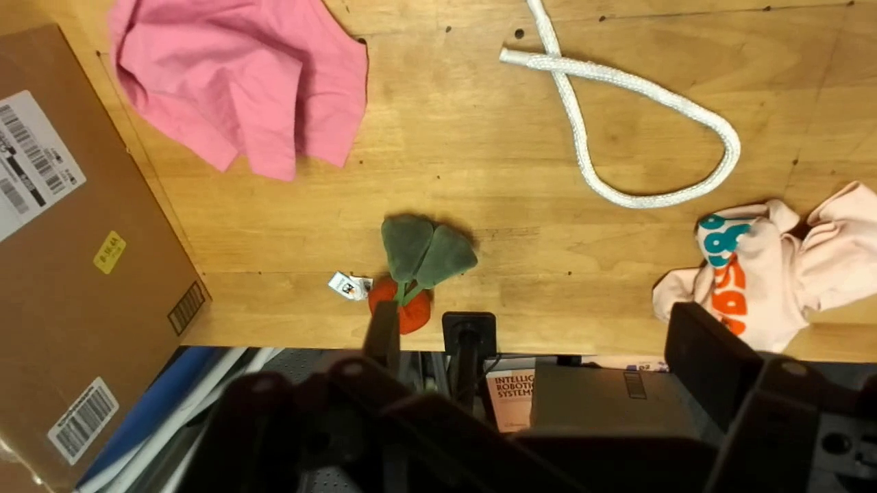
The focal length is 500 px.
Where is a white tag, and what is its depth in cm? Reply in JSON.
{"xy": [41, 173], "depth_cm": 50.3}
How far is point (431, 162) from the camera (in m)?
0.585
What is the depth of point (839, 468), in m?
0.115
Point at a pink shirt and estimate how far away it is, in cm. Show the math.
Location: (242, 69)
Opposite edges: (124, 90), (364, 90)
Size in the image = 364 - 124 = 240 px
Actual size ≈ 26.3 cm
Depth = focal length × actual size / size in the image = 500 × 26.3 / 240 = 54.8 cm
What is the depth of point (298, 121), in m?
0.571
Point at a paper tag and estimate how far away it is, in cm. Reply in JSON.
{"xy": [74, 432], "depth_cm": 51.5}
